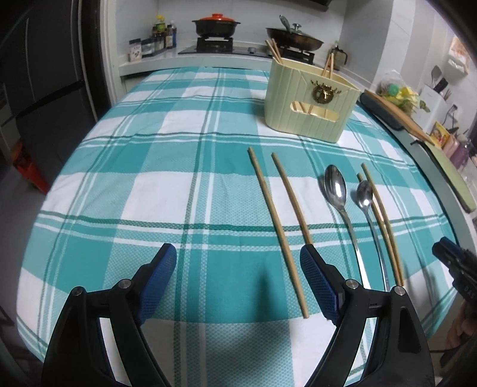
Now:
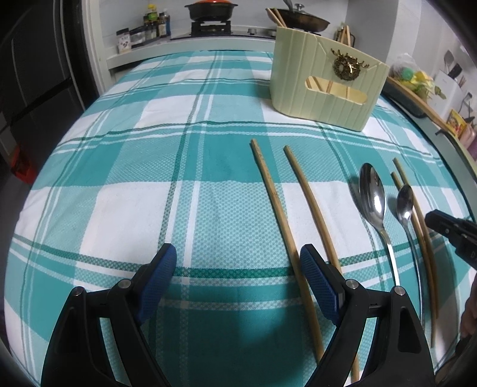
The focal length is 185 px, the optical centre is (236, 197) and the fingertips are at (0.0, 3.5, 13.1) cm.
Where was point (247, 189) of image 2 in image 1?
[245, 179]
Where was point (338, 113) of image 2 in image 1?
[316, 129]
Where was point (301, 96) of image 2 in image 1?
[287, 116]
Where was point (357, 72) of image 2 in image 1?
[331, 97]
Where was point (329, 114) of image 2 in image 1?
[308, 129]
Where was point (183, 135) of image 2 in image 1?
[199, 142]
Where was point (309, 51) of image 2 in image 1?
[293, 82]
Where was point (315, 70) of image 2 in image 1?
[297, 97]
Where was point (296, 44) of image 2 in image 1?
[285, 77]
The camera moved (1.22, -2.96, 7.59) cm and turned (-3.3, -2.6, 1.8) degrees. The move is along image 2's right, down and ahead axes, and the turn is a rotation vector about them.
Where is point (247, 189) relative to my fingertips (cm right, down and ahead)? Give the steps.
Same point in image 1: (245, 179)
Lens distortion: small
Without the rotation = (245, 179) rotated by (3.3, 2.6, -1.8) degrees = (253, 168)
Shift in y = 168 - 189 = -21 px
Pixels from centre = 168 - 197 = -29 px
Depth = (focal length × move down - pixels from centre × move ahead) / shift = (185 × (-2.96) - (-29) × 7.59) / (-21) = (-547.6 - (-220.11)) / (-21) = -327.49 / (-21) = 15.6 cm
Right of the camera = (x - centre x) × depth / focal length = (247 - 236) × 15.6 / 185 = 0.9 cm
Down from the camera = (y - centre y) × depth / focal length = (189 - 197) × 15.6 / 185 = -0.7 cm
Offset = (right, down, depth) - fingertips = (0.9, -0.7, 15.6) - (0.0, 3.5, 13.1) = (0.9, -4.2, 2.5) cm
Between the fingers? no
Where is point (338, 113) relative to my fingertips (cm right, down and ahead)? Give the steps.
Same point in image 1: (316, 129)
Lens distortion: too large to triangulate
Depth by eye ≈ 21.4 cm
Right of the camera ≈ 14.5 cm
Down from the camera ≈ -11.9 cm
Offset = (right, down, depth) - fingertips = (14.5, -11.9, 21.4) - (0.0, 3.5, 13.1) = (14.5, -15.4, 8.3) cm
Between the fingers? no
